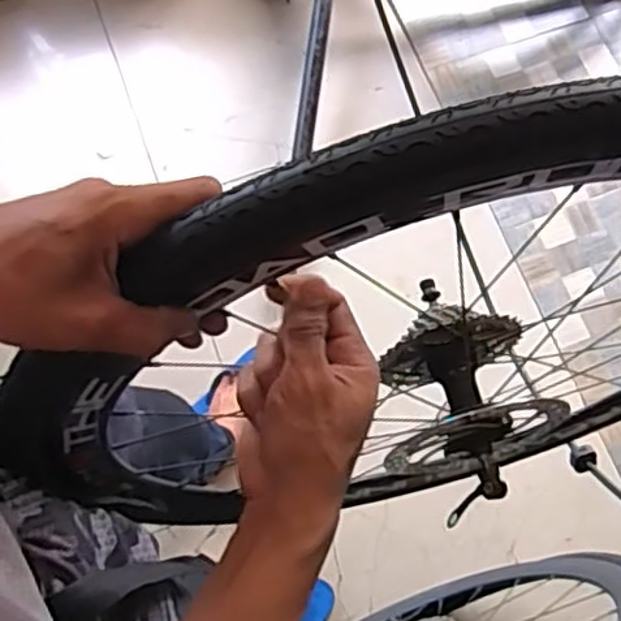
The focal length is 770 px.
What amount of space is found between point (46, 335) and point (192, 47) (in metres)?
1.560

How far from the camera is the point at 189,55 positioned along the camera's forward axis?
180.7 centimetres

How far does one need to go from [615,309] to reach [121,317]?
1.297m

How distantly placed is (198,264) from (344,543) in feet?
3.415

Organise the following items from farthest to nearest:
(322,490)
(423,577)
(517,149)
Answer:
(423,577)
(322,490)
(517,149)

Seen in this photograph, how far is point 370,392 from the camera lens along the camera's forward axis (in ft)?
1.438

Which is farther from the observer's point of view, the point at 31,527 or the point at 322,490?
the point at 31,527

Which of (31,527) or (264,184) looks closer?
(264,184)

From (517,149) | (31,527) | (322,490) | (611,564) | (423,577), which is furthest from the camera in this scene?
(423,577)

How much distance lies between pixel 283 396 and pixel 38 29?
65.38 inches

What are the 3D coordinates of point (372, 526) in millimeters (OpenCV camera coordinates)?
(111, 380, 1345)

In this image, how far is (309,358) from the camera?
42.2 cm

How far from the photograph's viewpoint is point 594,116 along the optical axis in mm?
339

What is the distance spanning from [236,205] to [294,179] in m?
0.029

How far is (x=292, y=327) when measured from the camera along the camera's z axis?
1.404 feet

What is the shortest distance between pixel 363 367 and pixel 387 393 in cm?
23.4

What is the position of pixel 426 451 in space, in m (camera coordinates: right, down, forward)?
(0.095, 0.115, 0.621)

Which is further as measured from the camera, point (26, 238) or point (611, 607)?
point (611, 607)

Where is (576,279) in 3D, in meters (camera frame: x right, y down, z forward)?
(0.522, -0.062, 1.467)

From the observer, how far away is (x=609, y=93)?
33.5cm

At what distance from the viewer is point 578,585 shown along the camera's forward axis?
1.032 metres

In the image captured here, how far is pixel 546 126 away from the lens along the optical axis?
336 mm

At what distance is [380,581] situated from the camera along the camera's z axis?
4.354 feet
